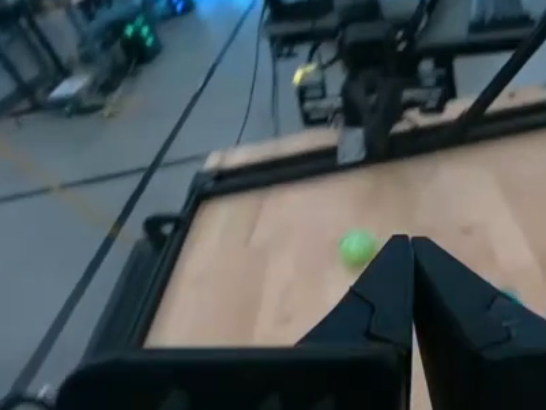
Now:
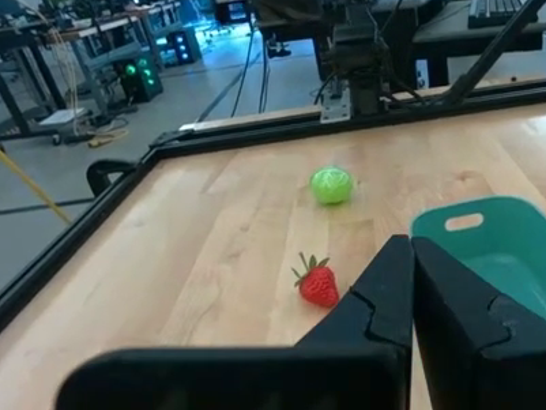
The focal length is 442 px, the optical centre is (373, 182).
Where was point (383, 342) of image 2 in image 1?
on the gripper
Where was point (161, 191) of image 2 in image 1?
[210, 242]
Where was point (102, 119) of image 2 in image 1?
[108, 85]
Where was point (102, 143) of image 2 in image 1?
[113, 113]
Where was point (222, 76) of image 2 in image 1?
[221, 29]
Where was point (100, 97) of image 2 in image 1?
[102, 63]
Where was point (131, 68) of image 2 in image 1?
[128, 30]
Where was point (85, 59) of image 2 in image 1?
[82, 25]
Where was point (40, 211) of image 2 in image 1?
[67, 188]
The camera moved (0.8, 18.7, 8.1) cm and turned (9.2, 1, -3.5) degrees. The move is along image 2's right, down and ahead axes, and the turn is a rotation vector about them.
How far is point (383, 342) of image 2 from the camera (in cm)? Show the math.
Same point in image 1: it moves with the camera, so can't triangulate
Depth ≈ 5.9 cm
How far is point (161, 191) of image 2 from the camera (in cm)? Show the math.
Same point in image 1: (210, 242)
Lens distortion: small
With the camera's turn undone = (210, 242) rotated by (-9.2, -1, 3.5) degrees = (190, 306)
Parallax in y = 306 − 191 = 115 px
Pixels from centre = 306 − 182 = 124 px
Depth = (focal length × move down − pixels from centre × move ahead) / parallax = (442 × 18.7 − 124 × 8.1) / 115 = (8265.4 − 1004.4) / 115 = 7261 / 115 = 63.1 cm
